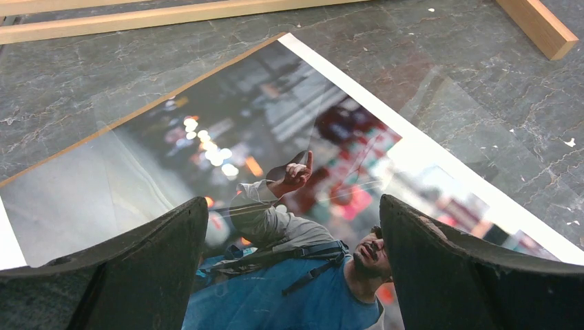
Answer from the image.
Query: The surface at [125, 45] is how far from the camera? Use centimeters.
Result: 31.2
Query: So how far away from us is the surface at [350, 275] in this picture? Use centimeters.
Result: 19.0
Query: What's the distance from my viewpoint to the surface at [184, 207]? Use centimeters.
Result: 12.6
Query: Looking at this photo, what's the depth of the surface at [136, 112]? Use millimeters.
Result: 261
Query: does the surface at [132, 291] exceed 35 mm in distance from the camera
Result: Yes.
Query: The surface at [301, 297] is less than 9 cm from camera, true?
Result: No.
